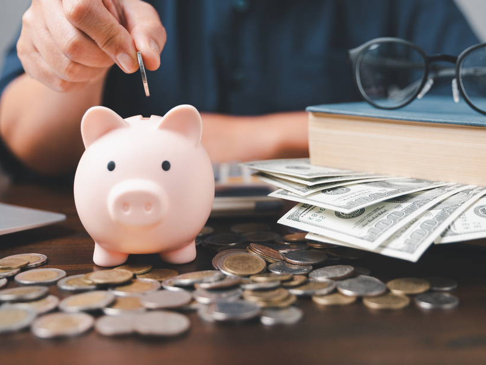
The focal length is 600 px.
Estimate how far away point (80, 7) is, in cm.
34.2
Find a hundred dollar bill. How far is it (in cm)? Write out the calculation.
Position in the image: (366, 217)
Edge pixels: (278, 222), (468, 186)
Size in the image = √((468 - 278)² + (222 - 186)²) = 193 px
True size ≈ 10.6 cm
Depth = focal length · true size / size in the image = 600 · 10.6 / 193 = 33.0 cm
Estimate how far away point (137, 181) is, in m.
0.302
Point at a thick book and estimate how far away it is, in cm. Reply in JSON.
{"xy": [470, 154], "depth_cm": 35.2}
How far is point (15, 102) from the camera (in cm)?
64.0
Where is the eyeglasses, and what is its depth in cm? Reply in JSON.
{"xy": [469, 73], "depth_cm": 44.4}
